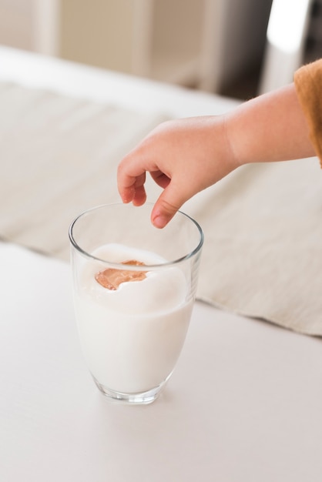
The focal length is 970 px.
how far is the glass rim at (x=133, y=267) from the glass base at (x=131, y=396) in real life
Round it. 10 centimetres
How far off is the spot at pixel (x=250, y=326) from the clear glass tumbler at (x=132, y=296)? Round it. 15 centimetres
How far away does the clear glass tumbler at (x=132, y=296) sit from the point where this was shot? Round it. 58 centimetres
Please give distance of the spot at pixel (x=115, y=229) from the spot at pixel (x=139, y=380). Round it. 10 centimetres
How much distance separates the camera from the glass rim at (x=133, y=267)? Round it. 56 centimetres
